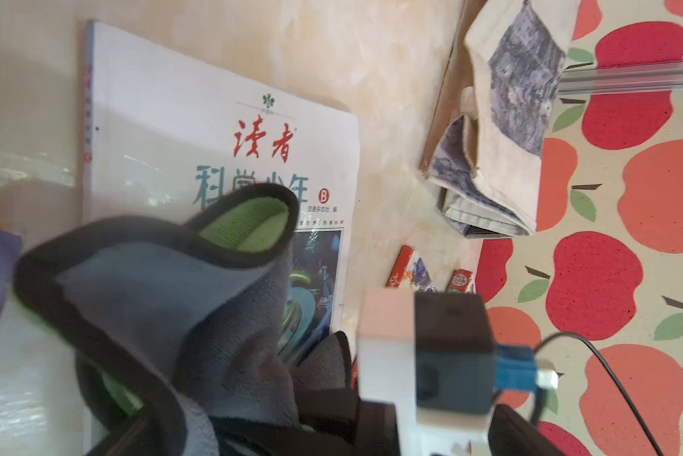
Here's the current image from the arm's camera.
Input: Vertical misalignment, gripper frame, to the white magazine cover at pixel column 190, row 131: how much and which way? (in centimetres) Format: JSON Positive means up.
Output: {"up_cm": 5.1}
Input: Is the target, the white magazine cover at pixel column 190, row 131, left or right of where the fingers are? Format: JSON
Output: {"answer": "left"}
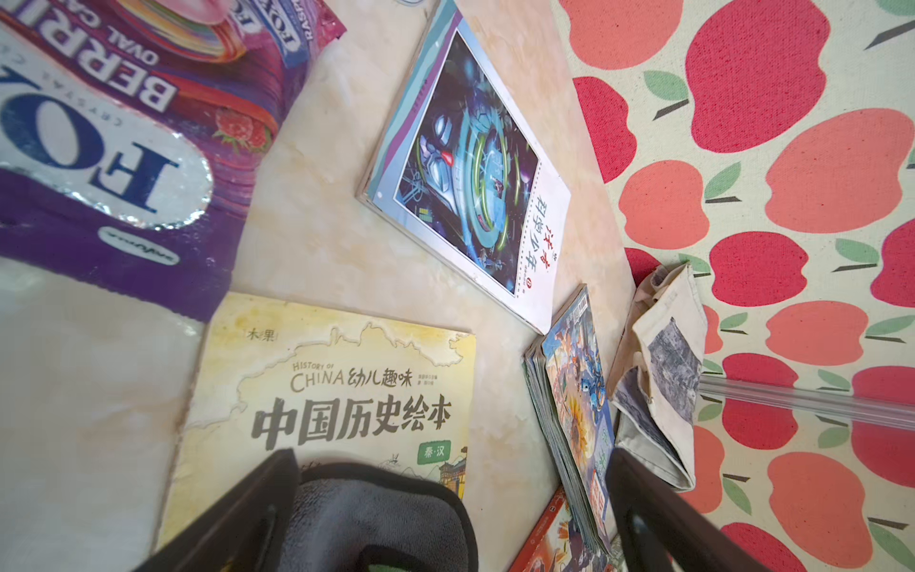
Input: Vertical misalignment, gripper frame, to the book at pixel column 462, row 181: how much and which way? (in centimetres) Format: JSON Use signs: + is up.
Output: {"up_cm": 3.6}
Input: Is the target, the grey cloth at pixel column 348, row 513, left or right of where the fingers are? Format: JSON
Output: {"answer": "left"}
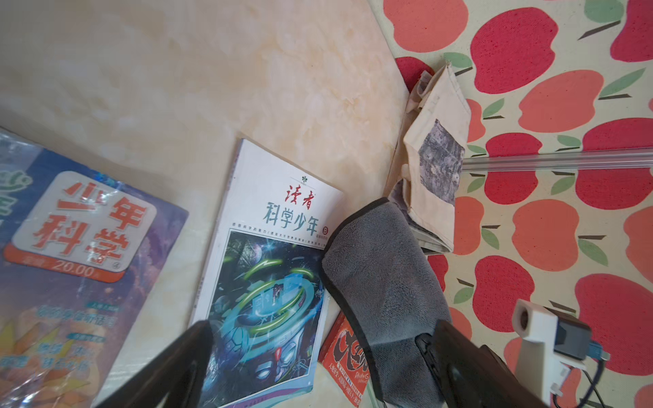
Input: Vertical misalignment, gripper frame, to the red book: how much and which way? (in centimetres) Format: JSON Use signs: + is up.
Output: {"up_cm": -27.5}
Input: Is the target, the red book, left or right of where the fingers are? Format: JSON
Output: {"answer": "right"}
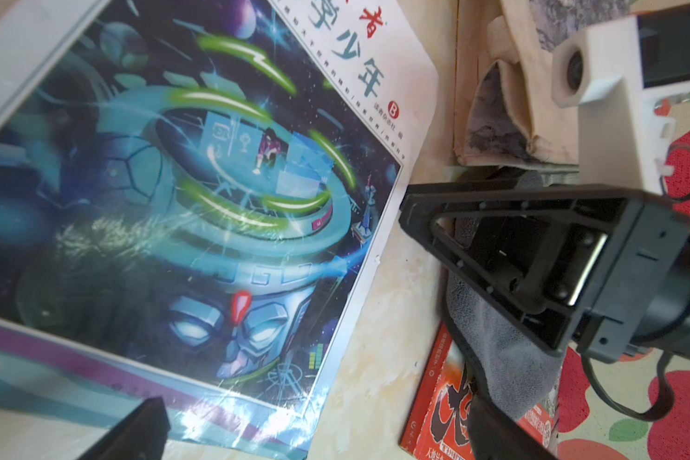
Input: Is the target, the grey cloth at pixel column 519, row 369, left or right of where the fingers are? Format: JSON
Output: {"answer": "right"}
